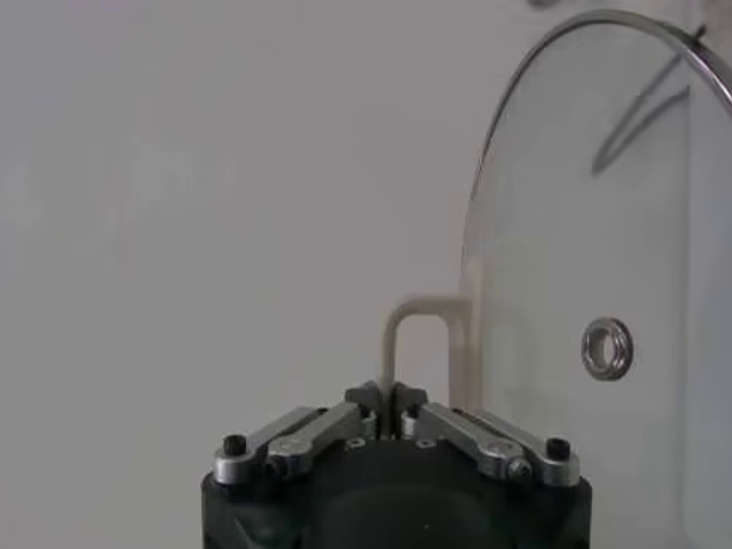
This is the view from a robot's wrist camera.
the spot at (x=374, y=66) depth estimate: 0.529 m.
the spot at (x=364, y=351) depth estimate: 0.541 m.
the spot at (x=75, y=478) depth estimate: 0.576 m.
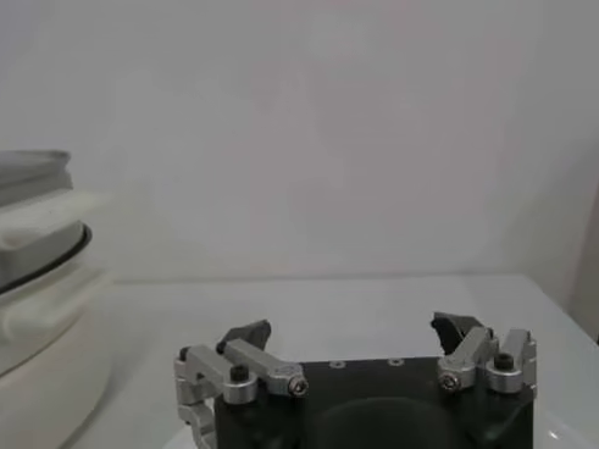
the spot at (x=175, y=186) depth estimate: 0.590 m.
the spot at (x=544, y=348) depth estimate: 0.399 m.
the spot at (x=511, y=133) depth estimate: 0.473 m.
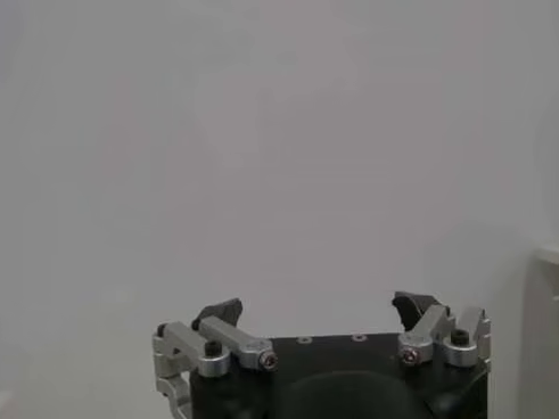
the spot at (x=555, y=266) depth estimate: 0.462 m.
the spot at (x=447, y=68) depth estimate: 0.460 m.
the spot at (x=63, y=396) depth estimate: 0.481 m.
